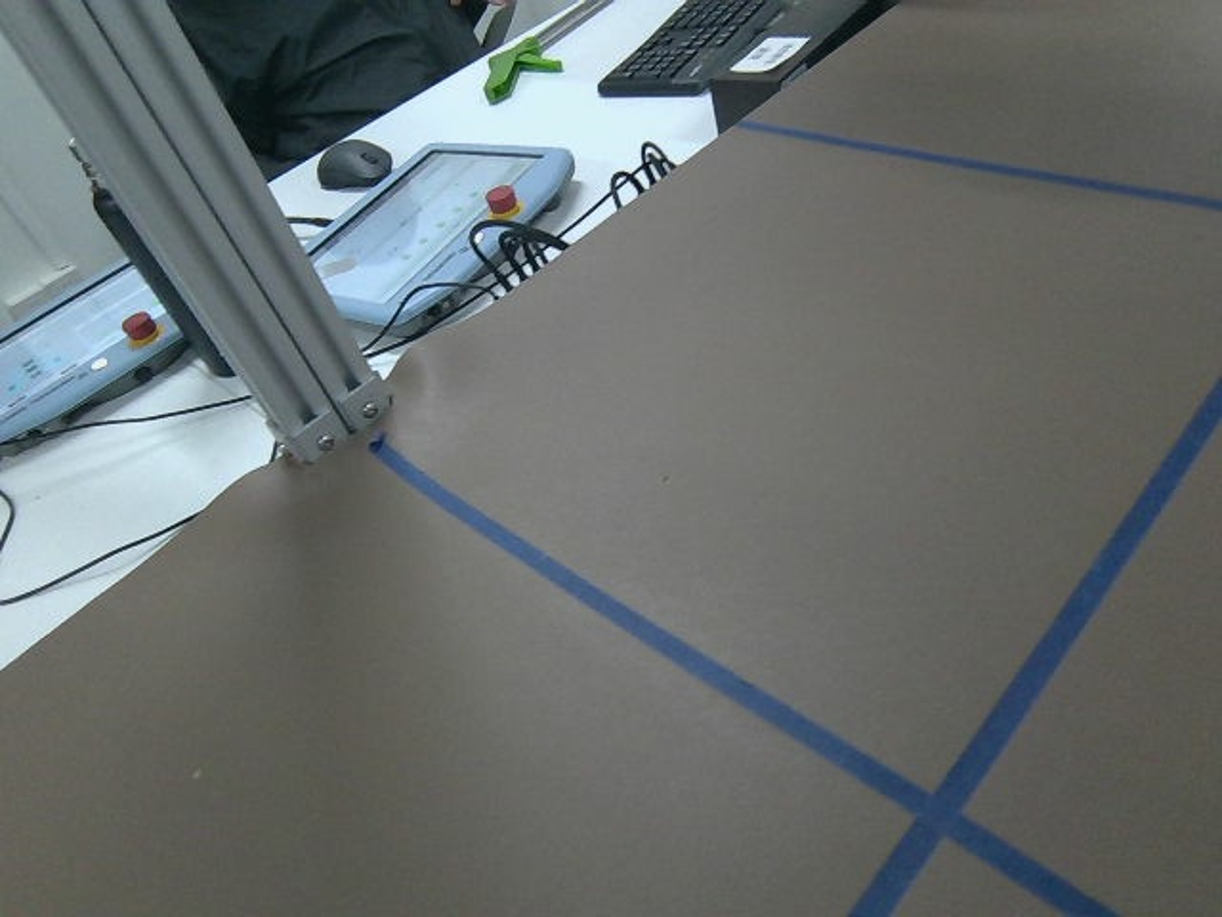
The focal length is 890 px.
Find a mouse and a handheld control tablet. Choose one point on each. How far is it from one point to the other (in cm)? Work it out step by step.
Mouse: at (354, 161), depth ~ 100.2 cm
Handheld control tablet: at (430, 201), depth ~ 88.3 cm
Difference in the image plane ~ 13.7 cm
Depth difference = 100.2 - 88.3 = 11.9 cm
Total distance = sqrt(difference in the image plane**2 + depth difference**2) = sqrt(13.7**2 + 11.9**2) = 18.1 cm
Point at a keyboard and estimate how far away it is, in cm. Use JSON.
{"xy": [715, 37], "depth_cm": 103.6}
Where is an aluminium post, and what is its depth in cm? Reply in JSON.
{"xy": [210, 251], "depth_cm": 44.4}
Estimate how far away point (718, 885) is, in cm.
30.0
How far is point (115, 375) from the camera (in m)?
0.77
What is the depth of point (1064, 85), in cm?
61.9
